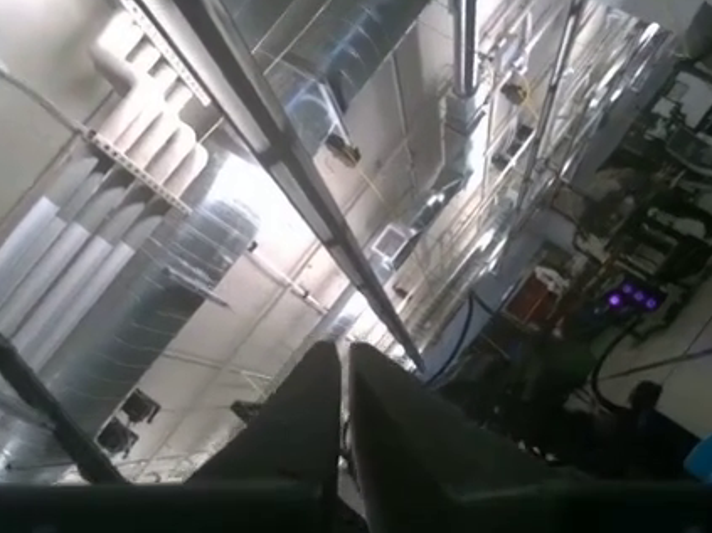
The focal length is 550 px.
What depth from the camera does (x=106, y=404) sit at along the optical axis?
8.435 feet

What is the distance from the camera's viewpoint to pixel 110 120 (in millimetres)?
1853

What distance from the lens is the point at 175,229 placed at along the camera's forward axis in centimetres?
240.1

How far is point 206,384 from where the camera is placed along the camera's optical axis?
371.7 centimetres

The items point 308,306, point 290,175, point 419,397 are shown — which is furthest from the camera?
point 308,306

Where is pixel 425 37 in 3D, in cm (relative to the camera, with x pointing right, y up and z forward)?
(45.1, 152.6, 371.3)

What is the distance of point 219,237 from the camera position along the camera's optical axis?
2.657 metres

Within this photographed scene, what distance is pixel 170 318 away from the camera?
263.4 centimetres

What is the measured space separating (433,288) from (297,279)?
143.3 cm

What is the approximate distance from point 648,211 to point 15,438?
438.9 centimetres

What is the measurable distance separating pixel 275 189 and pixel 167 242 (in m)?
0.672

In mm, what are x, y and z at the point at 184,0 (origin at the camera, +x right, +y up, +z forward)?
(-453, 702, 1404)

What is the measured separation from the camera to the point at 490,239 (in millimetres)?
4870

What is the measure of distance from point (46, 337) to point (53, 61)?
103.1cm

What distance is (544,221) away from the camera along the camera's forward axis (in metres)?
4.688

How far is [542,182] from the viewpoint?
15.713ft

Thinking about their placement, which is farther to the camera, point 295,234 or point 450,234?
point 450,234

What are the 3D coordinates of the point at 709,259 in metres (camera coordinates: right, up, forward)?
(2.453, 0.046, 4.067)

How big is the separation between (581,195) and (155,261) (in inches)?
139.09

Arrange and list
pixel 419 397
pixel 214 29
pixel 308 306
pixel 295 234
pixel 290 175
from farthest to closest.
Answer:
pixel 308 306, pixel 295 234, pixel 290 175, pixel 214 29, pixel 419 397

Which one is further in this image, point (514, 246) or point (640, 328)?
point (514, 246)

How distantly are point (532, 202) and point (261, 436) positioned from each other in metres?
4.984

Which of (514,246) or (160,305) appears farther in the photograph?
(514,246)
